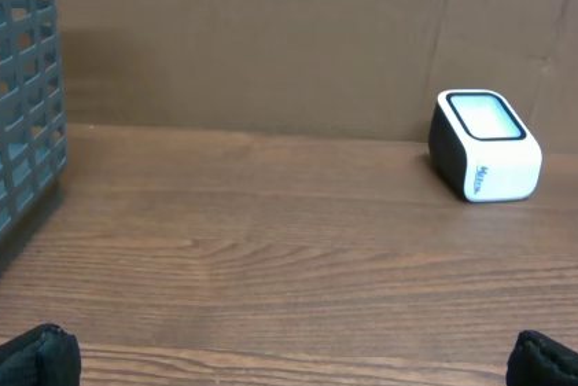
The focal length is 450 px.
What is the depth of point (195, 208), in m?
0.45
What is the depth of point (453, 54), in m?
0.57
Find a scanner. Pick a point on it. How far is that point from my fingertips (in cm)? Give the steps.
Where the fingertips would meet: at (283, 351), depth ≈ 9.5 cm
Scanner: at (483, 147), depth ≈ 46.6 cm
Forward = object depth - fingertip depth = 46.6 - 9.5 = 37.1 cm
Right of the fingertips ≈ 20.6 cm
Down from the fingertips ≈ -8.1 cm
Distance = √(forward² + right² + down²) = √(37.1² + 20.6² + (-8.1)²) = 43.2 cm
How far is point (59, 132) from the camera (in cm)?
41.2
